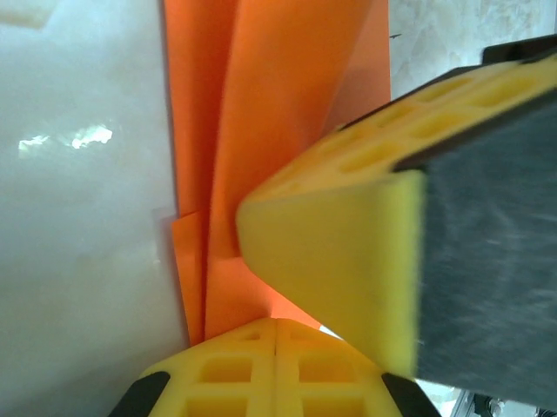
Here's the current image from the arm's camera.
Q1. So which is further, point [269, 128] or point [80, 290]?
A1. It would be point [269, 128].

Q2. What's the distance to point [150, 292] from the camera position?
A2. The depth is 7.0 centimetres.

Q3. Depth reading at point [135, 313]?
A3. 6.9 centimetres.

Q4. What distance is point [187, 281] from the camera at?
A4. 7.5 centimetres or so.

